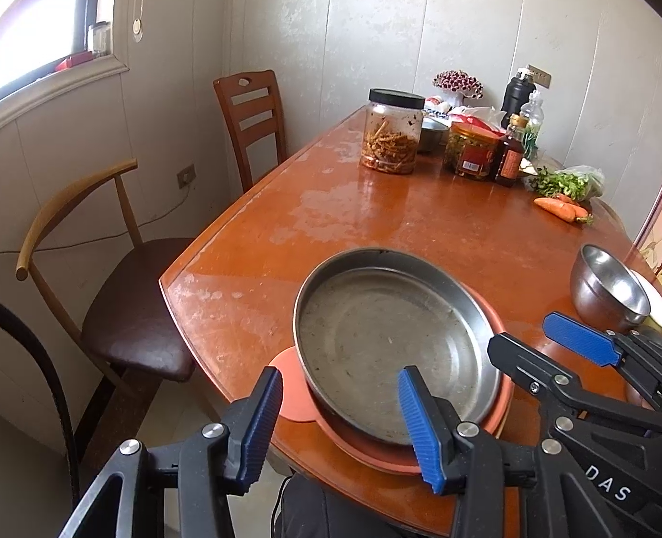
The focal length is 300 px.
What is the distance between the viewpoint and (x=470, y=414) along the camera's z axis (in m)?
0.141

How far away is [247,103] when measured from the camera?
1014mm

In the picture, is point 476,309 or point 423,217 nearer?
point 476,309

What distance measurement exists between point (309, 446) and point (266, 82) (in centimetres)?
136.9

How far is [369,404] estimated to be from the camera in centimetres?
14.7

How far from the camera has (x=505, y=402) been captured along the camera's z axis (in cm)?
14.1

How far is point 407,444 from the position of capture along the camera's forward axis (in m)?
0.122

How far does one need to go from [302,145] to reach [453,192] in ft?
3.590

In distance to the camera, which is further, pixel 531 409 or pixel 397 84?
pixel 397 84

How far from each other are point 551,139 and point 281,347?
4.831ft

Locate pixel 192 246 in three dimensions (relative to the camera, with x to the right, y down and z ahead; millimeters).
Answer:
(-152, -28, 298)

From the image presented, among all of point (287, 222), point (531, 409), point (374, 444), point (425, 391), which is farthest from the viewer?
point (287, 222)

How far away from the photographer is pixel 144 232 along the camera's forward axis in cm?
95.4

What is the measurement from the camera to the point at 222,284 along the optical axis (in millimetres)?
254

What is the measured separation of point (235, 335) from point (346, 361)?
0.095m

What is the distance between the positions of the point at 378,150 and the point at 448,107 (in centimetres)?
63.9

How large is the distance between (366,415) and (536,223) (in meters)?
0.450

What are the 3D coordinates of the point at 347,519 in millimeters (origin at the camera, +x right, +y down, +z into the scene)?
(17, 311, 268)

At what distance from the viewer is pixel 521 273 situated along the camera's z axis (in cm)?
29.4

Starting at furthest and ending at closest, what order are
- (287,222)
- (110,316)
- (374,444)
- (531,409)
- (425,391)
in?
1. (110,316)
2. (287,222)
3. (531,409)
4. (374,444)
5. (425,391)

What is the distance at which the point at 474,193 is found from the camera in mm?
455

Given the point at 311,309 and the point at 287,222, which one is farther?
the point at 287,222

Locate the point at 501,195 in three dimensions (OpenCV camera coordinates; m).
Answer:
(0.311, -0.142, 0.467)
